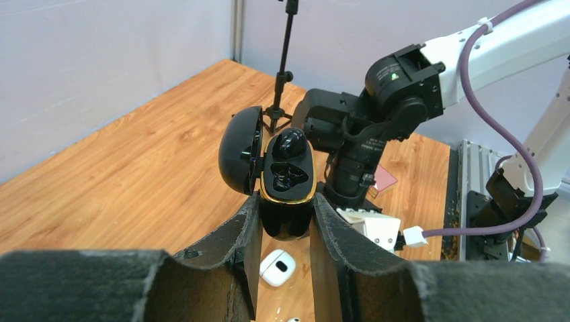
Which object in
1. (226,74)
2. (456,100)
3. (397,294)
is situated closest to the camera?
(397,294)

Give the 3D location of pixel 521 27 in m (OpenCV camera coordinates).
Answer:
(0.211, -0.125, 0.262)

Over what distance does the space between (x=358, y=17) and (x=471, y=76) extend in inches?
20.56

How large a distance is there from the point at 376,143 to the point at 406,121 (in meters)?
0.046

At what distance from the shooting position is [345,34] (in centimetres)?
76.2

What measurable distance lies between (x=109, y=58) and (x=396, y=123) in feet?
1.813

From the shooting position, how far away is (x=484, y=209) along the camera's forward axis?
0.541 meters

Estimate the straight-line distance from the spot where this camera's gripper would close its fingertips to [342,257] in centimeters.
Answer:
7.6

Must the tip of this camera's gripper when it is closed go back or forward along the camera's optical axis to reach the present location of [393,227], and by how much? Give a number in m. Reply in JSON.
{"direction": "forward", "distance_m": 0.171}

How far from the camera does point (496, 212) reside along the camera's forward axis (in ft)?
1.689

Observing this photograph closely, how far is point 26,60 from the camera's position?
43.8 cm

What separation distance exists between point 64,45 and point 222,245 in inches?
22.67

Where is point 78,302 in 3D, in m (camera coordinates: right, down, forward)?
(-0.022, 0.014, 0.030)

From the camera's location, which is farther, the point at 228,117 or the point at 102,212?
the point at 228,117

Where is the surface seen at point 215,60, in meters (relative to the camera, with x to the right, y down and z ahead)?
(-0.226, -0.311, 0.874)

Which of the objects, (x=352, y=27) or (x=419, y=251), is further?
(x=352, y=27)

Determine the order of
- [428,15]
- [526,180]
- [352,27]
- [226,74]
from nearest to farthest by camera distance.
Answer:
[526,180]
[428,15]
[352,27]
[226,74]

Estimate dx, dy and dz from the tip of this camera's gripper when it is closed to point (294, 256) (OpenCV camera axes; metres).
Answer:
(0.009, 0.133, 0.319)

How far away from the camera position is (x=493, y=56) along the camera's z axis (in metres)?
0.272

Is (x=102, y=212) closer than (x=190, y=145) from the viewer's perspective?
Yes

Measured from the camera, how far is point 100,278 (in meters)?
0.032

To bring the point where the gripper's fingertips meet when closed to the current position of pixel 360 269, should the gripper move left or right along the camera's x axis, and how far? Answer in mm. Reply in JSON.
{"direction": "right", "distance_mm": 16}

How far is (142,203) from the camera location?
491 millimetres

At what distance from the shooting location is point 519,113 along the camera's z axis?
699mm

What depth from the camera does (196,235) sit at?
1.526 feet

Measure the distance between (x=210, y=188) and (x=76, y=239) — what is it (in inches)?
8.39

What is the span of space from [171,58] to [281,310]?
621 mm
